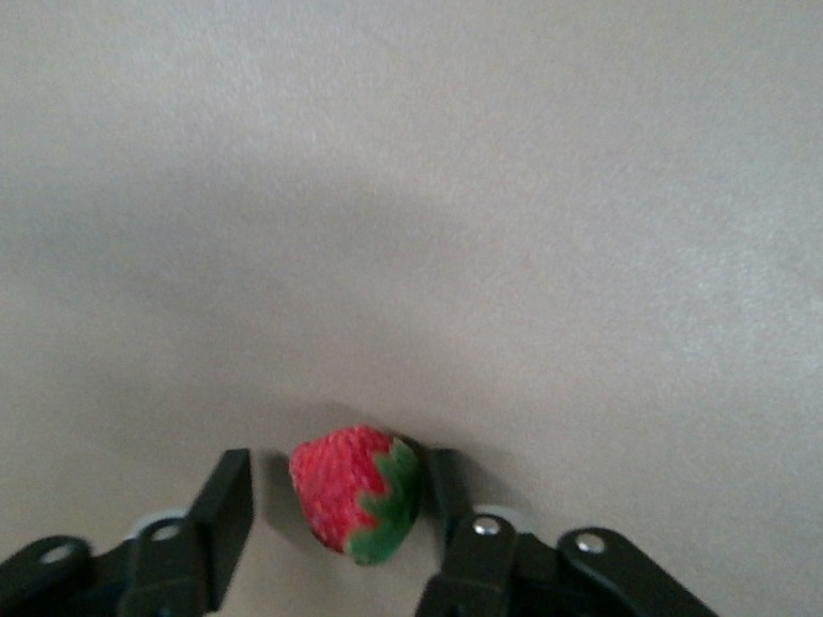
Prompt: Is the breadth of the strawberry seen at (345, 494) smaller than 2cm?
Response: no

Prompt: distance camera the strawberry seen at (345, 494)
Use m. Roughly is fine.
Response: Close to 0.13m.

